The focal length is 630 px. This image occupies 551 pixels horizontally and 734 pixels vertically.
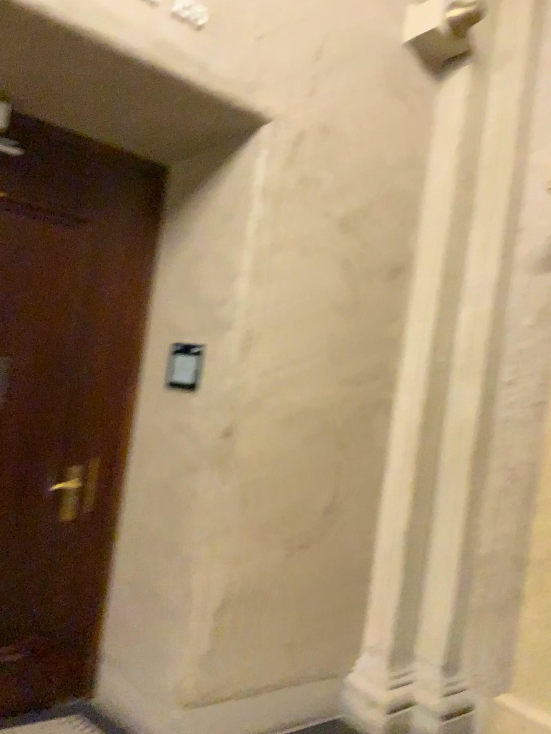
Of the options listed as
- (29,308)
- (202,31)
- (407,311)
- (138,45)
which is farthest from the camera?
(407,311)

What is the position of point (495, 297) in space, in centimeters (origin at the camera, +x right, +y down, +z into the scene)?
(112, -36, 320)

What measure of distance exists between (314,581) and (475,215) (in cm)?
202

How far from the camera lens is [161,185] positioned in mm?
3024

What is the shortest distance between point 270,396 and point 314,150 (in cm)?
113

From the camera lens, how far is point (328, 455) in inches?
119

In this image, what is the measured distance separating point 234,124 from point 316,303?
85 centimetres

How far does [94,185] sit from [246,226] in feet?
2.40

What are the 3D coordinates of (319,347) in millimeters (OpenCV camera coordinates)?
(207, -94, 2937)

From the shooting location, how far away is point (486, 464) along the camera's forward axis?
10.3 feet

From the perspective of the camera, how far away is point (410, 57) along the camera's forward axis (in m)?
3.20

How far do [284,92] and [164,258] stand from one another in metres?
0.92

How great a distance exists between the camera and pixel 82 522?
2.88m

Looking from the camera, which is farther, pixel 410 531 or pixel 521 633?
pixel 410 531

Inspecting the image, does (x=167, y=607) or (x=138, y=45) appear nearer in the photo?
(x=138, y=45)

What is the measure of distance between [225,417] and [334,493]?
2.46 ft

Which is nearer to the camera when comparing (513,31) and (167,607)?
(167,607)

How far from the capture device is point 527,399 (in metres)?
3.09

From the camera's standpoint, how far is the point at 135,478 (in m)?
2.90

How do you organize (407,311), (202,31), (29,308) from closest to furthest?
(202,31) → (29,308) → (407,311)

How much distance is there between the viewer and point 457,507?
3158 millimetres

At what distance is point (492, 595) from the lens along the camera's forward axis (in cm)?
308

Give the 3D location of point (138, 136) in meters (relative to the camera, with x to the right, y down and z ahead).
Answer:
(-0.60, -1.02, 2.77)
